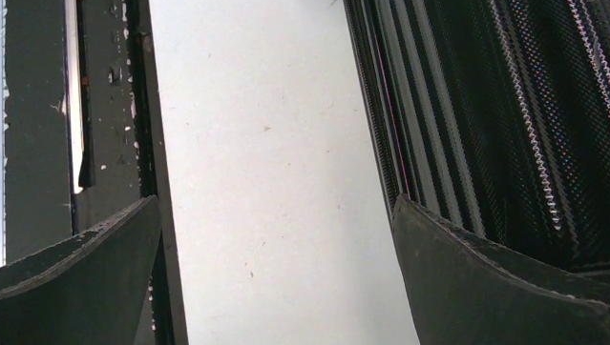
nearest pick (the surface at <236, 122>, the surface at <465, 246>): surface at <465, 246>
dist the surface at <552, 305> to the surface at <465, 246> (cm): 3.4
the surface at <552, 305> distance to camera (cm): 6.6
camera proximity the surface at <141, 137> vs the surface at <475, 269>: surface at <475, 269>
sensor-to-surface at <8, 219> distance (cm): 32.8
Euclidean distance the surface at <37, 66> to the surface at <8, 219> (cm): 14.2
